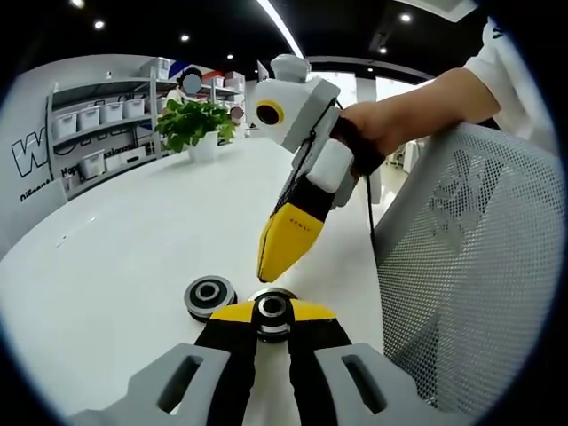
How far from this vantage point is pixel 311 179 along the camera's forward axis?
0.109 metres

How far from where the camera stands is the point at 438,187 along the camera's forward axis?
5.79 inches

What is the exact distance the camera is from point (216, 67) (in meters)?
3.401

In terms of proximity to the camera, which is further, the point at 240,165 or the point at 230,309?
the point at 240,165

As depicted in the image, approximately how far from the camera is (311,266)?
183mm

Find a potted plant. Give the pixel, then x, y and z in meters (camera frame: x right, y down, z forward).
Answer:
[194, 123], at (-0.345, -0.377, 0.642)

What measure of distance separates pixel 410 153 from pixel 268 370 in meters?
4.675

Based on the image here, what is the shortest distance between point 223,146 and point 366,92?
5.450m

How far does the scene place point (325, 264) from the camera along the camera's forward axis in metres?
0.184

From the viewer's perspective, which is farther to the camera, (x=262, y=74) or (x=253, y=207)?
(x=262, y=74)

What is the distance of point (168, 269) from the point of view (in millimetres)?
175

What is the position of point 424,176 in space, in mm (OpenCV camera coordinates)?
(174, -48, 172)

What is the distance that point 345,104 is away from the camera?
15.173ft

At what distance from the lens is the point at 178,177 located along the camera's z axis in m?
0.530

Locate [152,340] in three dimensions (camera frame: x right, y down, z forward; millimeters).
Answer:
(-101, 99, 99)

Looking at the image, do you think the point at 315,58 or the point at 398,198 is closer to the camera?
the point at 398,198

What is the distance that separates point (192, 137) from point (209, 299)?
0.732 m

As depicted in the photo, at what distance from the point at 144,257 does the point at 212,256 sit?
0.097 metres
